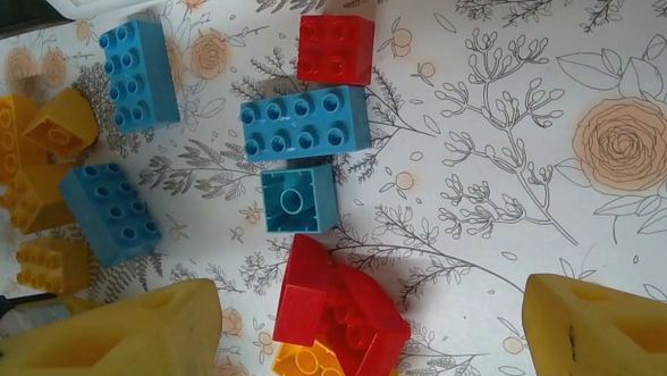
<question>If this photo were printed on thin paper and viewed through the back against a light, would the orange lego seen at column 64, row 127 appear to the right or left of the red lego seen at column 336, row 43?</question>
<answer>right</answer>
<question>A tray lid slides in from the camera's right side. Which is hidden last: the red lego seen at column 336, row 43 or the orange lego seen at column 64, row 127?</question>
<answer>the orange lego</answer>
